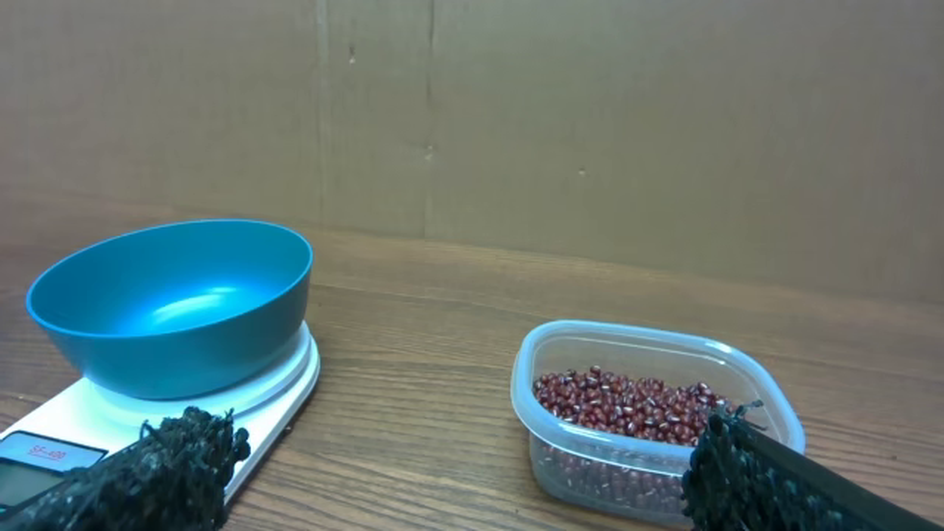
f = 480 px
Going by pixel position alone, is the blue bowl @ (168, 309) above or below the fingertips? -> above
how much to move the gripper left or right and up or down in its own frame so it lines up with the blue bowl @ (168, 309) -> left by 23.8 centimetres and down by 11.8 centimetres
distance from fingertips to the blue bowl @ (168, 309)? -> 36.6 centimetres
